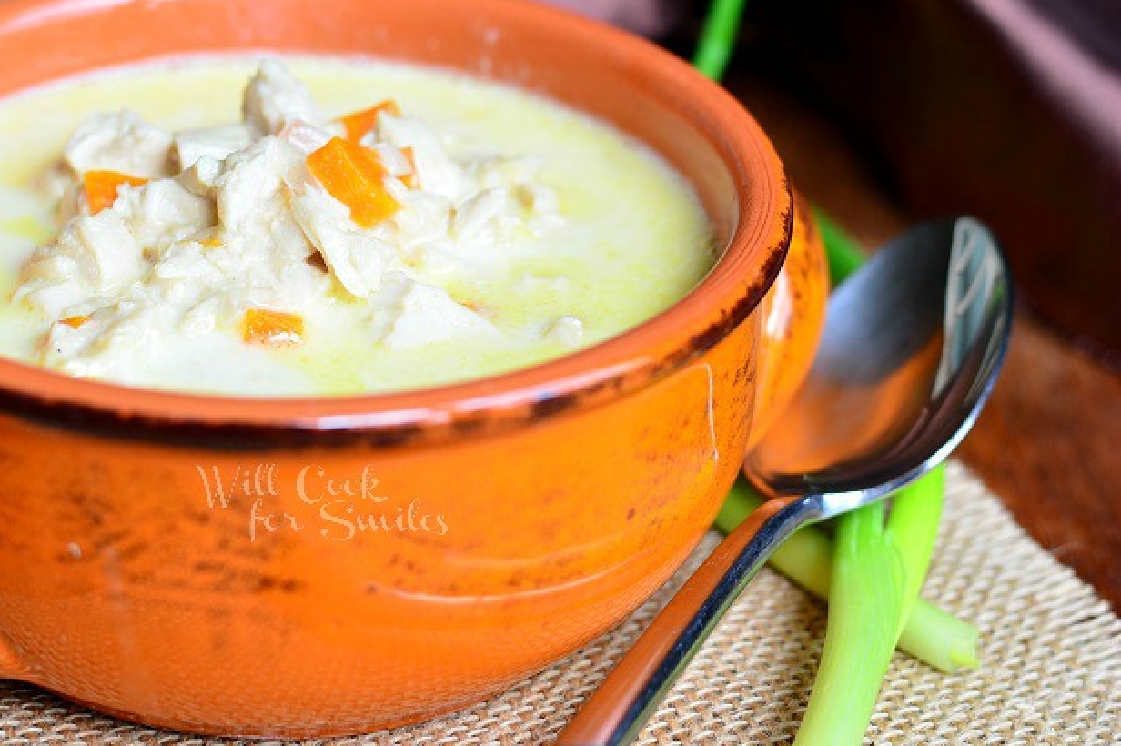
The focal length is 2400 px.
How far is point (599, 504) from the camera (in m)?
0.29
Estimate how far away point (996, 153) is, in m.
0.45
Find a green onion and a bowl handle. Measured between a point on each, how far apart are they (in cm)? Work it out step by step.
Green onion: pixel (816, 577), depth ≈ 34.8 cm
Bowl handle: pixel (790, 319), depth ≈ 34.4 cm
Offset across the image ≈ 3.8 cm
Depth offset = 34.8 − 34.4 = 0.4 cm
Total distance = √(offset across the image² + depth offset²) = √(3.8² + 0.4²) = 3.8 cm
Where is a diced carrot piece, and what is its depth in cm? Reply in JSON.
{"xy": [353, 181], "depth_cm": 32.3}
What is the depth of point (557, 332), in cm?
31.3
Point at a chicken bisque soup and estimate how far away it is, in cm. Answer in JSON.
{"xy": [275, 224], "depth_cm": 31.7}
